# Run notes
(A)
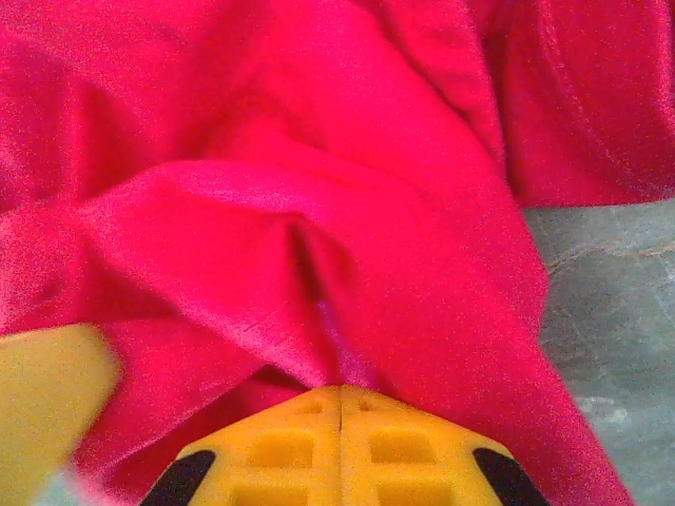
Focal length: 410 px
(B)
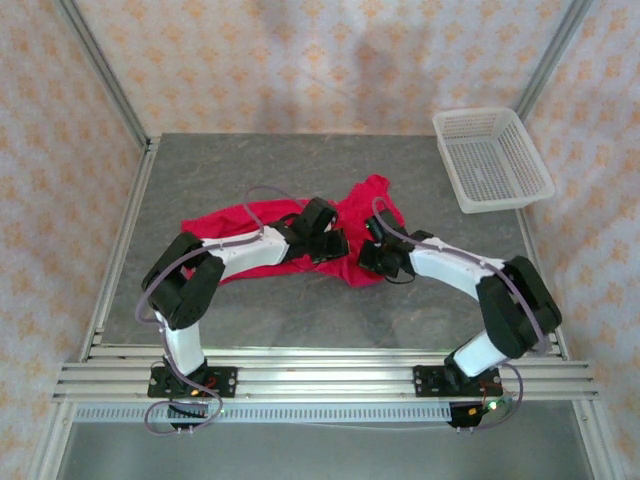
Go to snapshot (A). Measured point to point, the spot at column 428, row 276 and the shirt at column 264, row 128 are 5.2 cm apart.
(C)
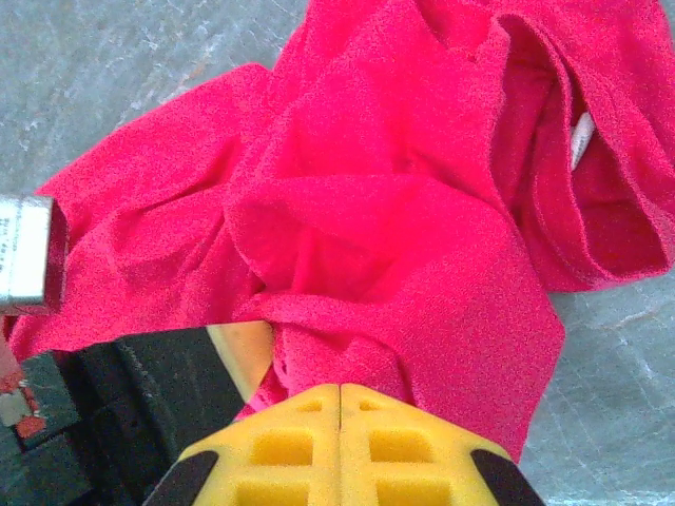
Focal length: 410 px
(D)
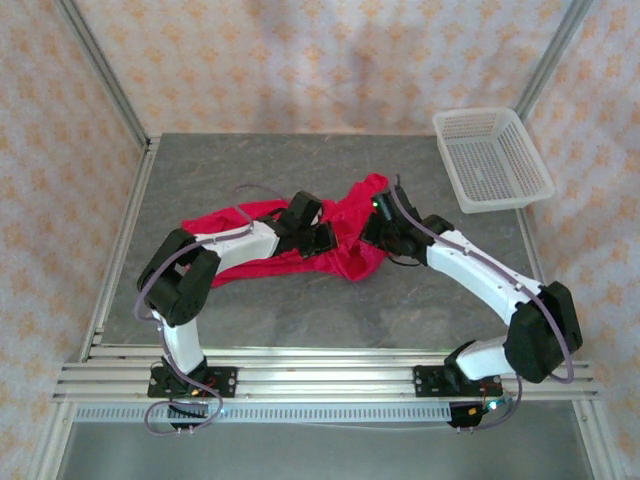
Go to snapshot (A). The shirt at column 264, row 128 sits 9.8 cm from the camera.
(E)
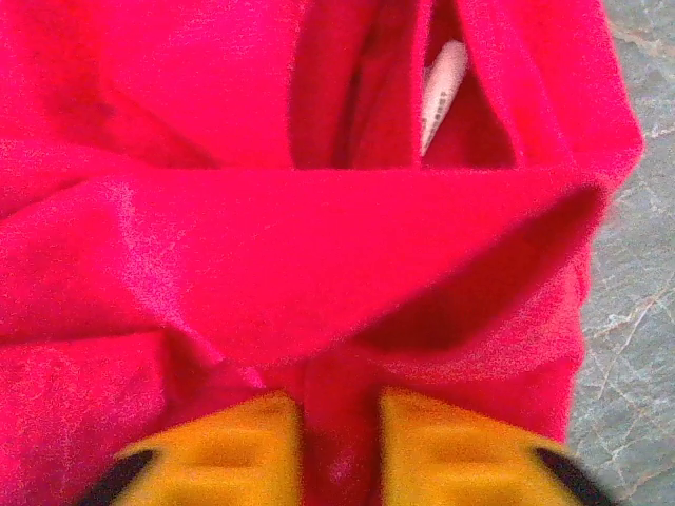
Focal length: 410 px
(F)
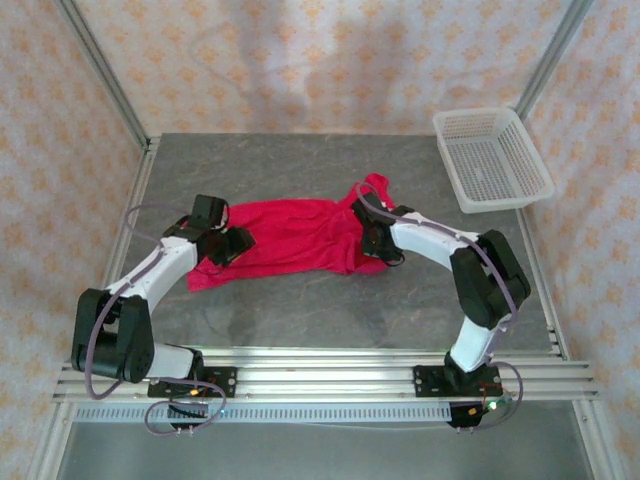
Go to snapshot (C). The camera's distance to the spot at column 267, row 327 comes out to 19.3 cm.
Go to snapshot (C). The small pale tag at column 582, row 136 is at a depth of 17.1 cm.
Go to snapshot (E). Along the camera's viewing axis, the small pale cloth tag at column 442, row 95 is 9.8 cm out.
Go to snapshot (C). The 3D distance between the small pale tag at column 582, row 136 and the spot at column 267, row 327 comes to 16.1 cm.
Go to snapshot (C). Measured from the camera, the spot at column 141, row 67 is 32.9 cm away.
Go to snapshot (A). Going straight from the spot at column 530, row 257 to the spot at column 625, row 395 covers 5.0 cm.
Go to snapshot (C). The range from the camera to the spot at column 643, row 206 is 16.2 cm.
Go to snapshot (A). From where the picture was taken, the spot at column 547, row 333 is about 11.0 cm away.
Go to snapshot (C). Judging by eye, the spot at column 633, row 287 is 18.3 cm from the camera.
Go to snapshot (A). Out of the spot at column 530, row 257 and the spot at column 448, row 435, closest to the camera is the spot at column 448, row 435.
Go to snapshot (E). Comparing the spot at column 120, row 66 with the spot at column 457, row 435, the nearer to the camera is the spot at column 457, row 435.
